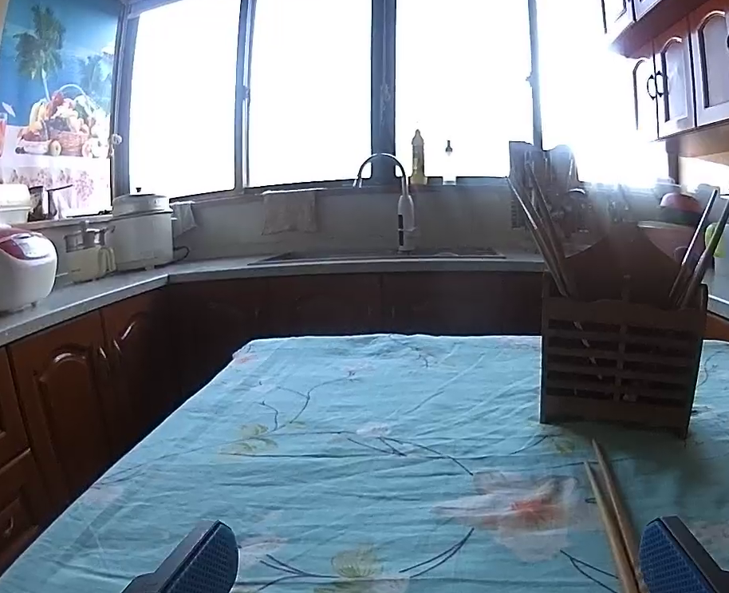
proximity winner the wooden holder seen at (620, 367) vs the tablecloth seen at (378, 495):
The tablecloth
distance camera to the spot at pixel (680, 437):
35 cm
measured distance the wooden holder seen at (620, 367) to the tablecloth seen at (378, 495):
23 cm
